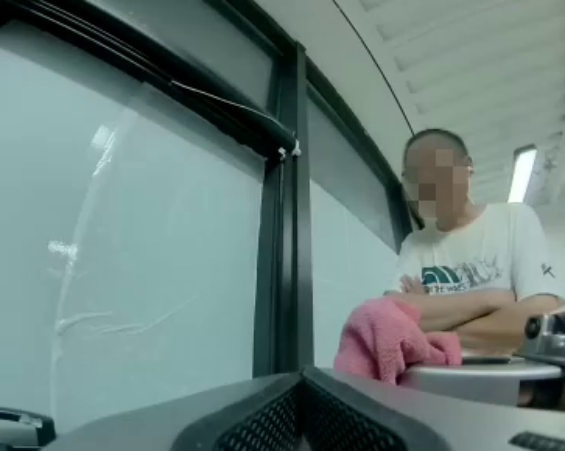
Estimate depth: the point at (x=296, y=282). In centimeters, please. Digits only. 54.6
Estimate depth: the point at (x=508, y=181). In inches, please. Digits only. 93.5
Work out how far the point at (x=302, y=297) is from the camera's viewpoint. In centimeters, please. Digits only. 54.1
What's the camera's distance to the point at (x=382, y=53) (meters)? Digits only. 1.321
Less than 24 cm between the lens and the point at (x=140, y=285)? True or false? false
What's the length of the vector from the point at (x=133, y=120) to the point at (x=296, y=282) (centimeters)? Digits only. 52.5
